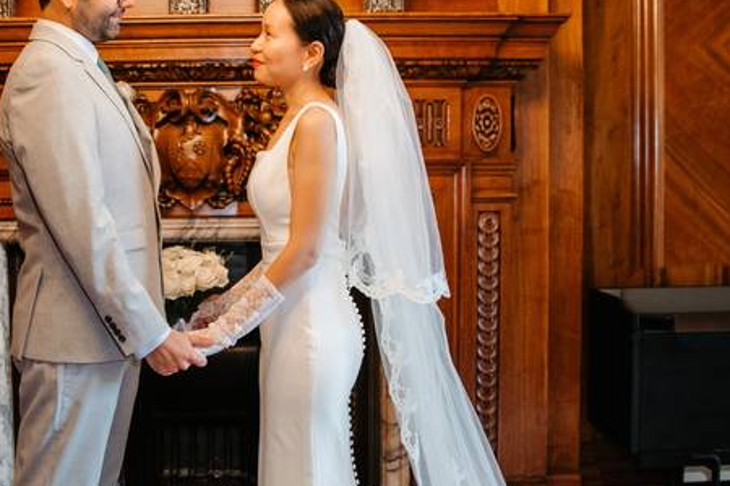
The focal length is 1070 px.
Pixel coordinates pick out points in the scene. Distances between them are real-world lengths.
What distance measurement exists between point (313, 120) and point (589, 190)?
2381mm

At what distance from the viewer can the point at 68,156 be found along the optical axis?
2406 mm

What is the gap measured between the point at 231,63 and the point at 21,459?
1734mm

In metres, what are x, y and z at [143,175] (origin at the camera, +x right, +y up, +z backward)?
(-0.57, 0.17, -2.71)

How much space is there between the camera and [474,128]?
400 cm

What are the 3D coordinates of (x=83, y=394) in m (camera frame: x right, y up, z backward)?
(-0.68, -0.37, -2.54)

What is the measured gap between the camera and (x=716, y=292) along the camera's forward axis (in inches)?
191

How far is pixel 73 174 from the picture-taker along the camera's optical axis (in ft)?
7.90

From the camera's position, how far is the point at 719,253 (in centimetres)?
500

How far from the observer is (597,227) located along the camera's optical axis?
488 cm

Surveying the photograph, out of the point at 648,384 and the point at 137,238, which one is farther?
the point at 648,384

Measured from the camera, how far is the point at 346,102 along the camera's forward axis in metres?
2.83

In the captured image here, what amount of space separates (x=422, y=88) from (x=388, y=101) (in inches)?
44.6

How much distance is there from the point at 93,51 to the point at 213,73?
122 centimetres

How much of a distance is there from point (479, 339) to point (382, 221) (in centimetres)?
138

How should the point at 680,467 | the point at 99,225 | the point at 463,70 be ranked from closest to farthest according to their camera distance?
the point at 99,225
the point at 463,70
the point at 680,467

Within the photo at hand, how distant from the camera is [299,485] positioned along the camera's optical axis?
2.73m

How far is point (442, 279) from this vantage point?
2896 mm

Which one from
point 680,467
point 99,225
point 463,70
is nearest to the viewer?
point 99,225

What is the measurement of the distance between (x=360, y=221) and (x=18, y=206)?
886 millimetres

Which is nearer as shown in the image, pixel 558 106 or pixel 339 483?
pixel 339 483

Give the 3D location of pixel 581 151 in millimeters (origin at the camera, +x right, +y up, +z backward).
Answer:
(865, 372, -4519)

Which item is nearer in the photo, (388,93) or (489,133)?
(388,93)
